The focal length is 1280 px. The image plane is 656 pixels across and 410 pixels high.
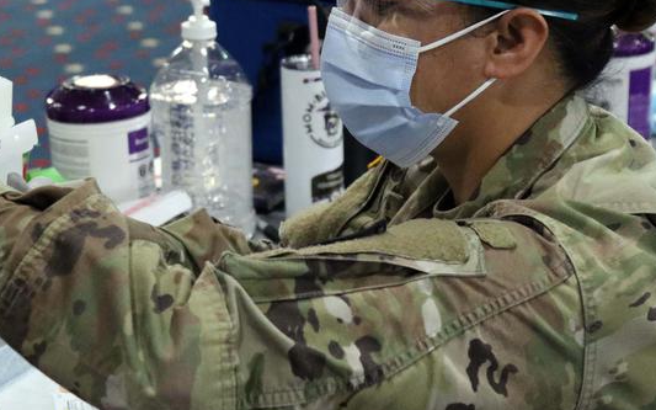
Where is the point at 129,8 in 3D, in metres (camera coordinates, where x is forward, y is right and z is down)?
(5.76, -0.89, -0.88)

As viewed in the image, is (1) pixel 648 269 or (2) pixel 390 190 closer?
(1) pixel 648 269

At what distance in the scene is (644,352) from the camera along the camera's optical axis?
112cm

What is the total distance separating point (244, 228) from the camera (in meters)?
1.93

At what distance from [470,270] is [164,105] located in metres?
1.02

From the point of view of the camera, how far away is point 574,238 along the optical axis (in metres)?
1.11

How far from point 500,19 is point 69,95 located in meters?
0.74

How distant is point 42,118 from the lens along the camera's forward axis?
4.21 m

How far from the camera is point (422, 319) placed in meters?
1.03

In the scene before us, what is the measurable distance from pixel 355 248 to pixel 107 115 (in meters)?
0.75

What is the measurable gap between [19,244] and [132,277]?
0.09 metres

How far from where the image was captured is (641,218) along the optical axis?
115cm

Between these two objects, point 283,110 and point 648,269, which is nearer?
point 648,269

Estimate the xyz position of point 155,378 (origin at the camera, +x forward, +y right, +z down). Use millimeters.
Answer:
(969, -130, 131)

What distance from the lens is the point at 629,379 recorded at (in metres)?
1.12

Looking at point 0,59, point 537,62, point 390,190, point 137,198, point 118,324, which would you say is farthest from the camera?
point 0,59

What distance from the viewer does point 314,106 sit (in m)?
1.92

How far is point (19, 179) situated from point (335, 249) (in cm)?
36

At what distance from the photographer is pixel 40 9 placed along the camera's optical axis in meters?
5.74

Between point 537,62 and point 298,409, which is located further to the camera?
point 537,62

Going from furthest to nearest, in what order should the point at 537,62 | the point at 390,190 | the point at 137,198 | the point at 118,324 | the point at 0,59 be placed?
the point at 0,59
the point at 137,198
the point at 390,190
the point at 537,62
the point at 118,324

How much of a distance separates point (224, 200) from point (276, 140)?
335 mm

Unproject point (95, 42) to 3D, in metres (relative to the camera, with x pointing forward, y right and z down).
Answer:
(5.25, -0.95, -0.66)
